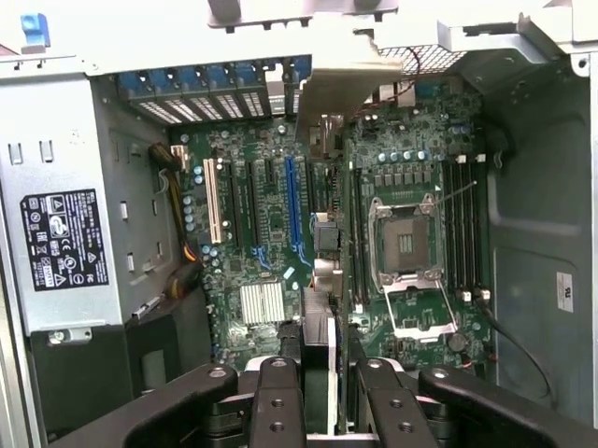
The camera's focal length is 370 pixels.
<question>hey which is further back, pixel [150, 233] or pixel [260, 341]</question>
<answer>Pixel [260, 341].</answer>
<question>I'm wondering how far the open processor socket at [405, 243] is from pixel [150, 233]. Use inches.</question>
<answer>About 10 inches.</answer>
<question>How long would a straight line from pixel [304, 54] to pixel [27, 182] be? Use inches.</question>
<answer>About 8 inches.</answer>
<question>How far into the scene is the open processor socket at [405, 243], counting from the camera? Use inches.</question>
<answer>About 15 inches.</answer>
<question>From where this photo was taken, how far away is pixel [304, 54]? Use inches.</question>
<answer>About 9 inches.</answer>
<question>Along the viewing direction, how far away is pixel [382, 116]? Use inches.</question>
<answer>About 15 inches.</answer>
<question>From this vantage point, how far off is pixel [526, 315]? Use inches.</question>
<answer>About 13 inches.</answer>
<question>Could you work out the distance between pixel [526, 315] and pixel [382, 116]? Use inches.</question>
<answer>About 9 inches.</answer>
